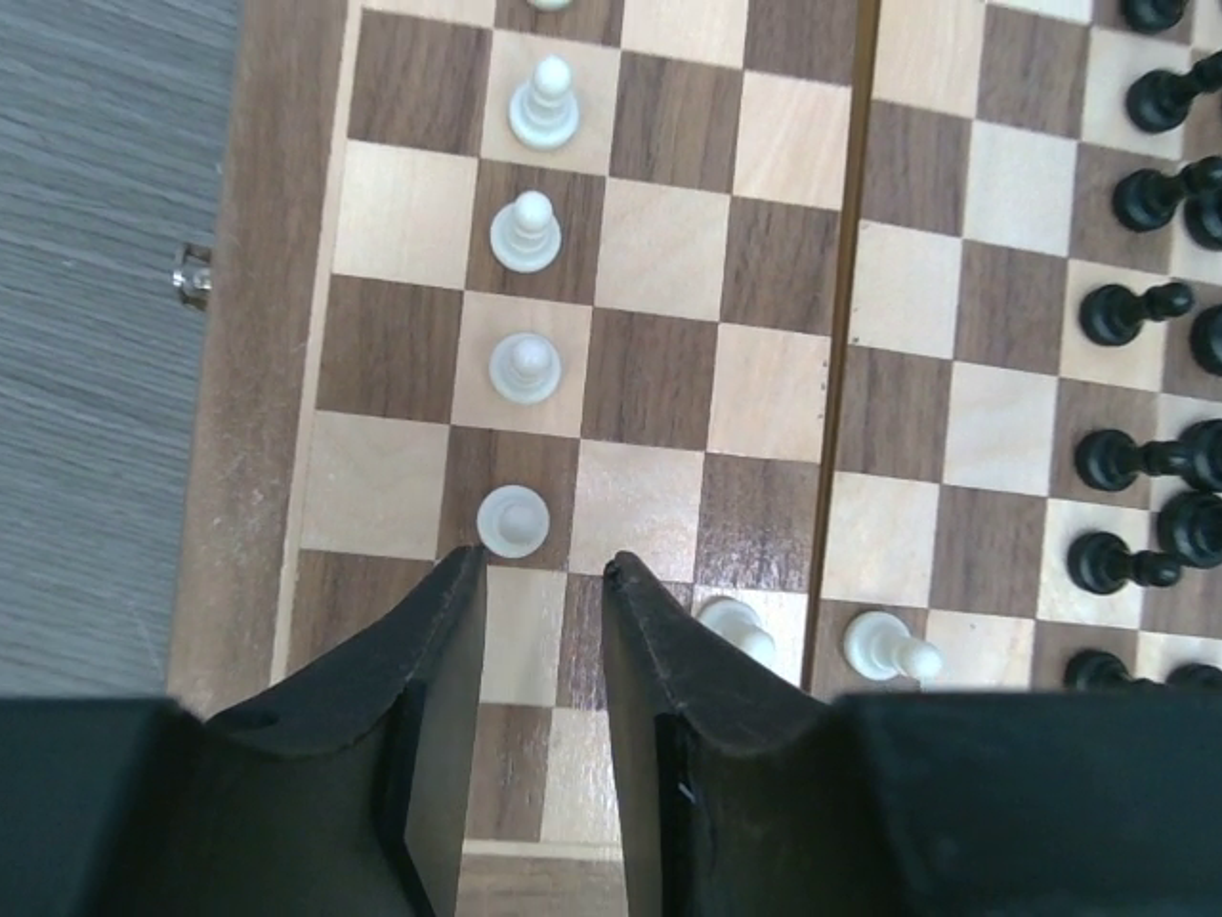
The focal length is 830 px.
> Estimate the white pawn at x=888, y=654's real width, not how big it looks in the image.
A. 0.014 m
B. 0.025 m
A. 0.014 m
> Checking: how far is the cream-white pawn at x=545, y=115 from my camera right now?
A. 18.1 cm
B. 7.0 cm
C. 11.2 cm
A. 18.1 cm
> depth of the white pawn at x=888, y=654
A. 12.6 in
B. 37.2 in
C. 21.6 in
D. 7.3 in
D. 7.3 in
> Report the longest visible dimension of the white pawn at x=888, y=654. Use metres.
0.021 m
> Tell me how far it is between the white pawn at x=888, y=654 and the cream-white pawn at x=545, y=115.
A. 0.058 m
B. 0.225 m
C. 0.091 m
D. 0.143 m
D. 0.143 m
